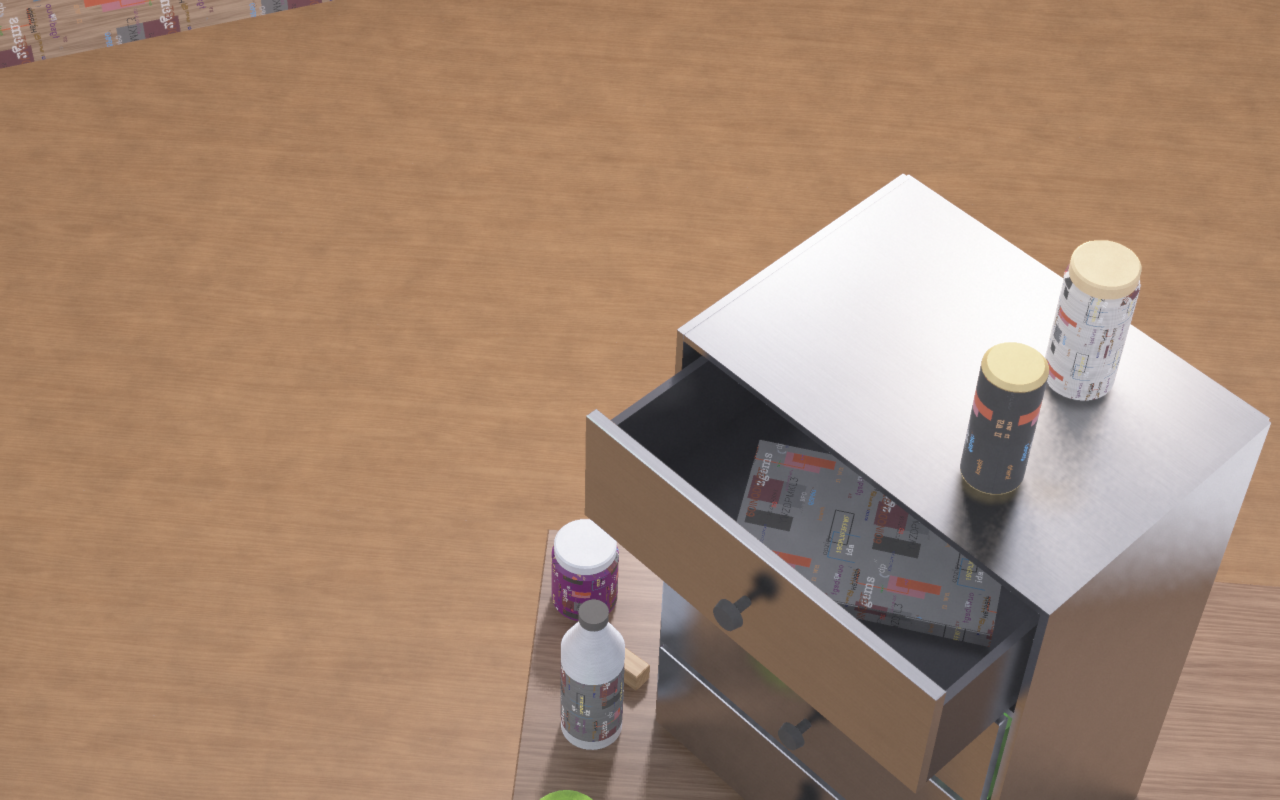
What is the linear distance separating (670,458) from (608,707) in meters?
0.39

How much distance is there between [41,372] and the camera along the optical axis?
385.3 centimetres

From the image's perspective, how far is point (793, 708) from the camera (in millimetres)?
2142

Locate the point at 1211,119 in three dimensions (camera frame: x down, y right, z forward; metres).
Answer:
(-0.542, 1.104, 4.367)

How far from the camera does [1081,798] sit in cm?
218.4

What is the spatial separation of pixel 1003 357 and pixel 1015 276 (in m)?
0.27

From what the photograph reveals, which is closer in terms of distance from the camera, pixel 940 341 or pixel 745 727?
pixel 940 341

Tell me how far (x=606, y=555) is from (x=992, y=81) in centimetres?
227.5

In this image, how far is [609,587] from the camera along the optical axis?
244.8cm

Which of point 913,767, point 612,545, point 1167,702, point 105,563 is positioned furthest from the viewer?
point 105,563

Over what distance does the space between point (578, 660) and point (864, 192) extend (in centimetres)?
209.8

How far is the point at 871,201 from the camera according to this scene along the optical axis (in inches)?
81.69

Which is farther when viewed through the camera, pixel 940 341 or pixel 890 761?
pixel 940 341

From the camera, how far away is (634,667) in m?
2.41

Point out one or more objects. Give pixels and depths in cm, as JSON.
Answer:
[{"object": "book", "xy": [864, 547], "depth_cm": 196.8}]

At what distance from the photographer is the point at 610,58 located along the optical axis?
4440 mm

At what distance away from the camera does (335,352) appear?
12.800ft

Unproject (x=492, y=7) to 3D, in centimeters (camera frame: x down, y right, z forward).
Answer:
(-78.8, -29.6, 453.5)
